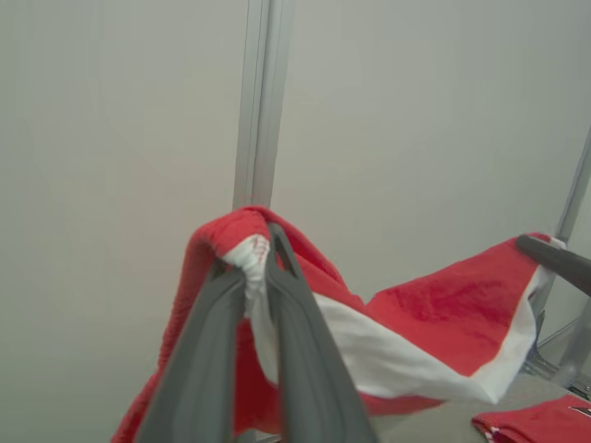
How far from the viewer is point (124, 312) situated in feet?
1.25

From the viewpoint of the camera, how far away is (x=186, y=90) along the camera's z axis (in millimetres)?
345

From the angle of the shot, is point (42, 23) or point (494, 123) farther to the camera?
point (494, 123)

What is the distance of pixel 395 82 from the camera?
0.50 m

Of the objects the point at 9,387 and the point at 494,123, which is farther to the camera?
the point at 494,123

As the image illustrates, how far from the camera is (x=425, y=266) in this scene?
0.68 meters

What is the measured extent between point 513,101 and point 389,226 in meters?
0.40

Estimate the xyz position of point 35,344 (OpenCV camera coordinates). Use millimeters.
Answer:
(-323, 155, 340)

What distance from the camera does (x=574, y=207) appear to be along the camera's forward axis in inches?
37.73

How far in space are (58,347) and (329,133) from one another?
1.568 feet

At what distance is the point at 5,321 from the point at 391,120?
0.62 meters

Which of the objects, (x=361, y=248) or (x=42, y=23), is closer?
(x=42, y=23)

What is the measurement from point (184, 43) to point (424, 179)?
478mm

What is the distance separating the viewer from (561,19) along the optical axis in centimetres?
67.0

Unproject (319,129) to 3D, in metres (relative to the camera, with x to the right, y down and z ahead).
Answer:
(0.036, -0.140, 0.457)

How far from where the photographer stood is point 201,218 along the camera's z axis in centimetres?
39.8

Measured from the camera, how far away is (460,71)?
0.56m

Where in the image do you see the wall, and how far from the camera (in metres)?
(53,184), 0.303 metres
